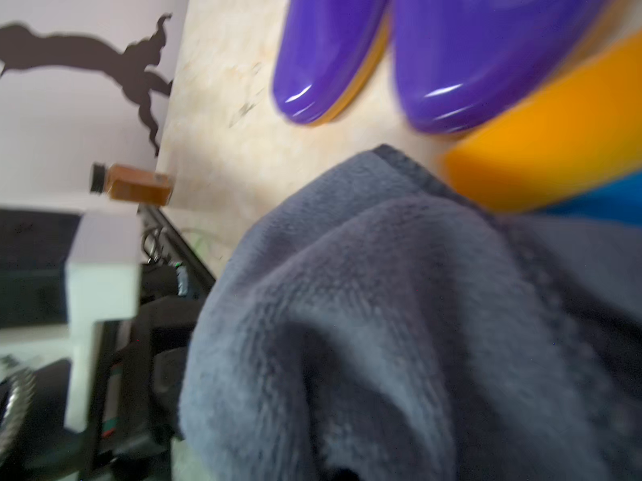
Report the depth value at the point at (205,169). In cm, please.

37.2

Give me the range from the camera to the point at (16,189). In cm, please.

43.4

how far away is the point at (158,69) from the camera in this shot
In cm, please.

50.2

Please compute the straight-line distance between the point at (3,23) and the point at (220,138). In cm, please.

37.9

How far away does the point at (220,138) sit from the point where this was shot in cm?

34.6

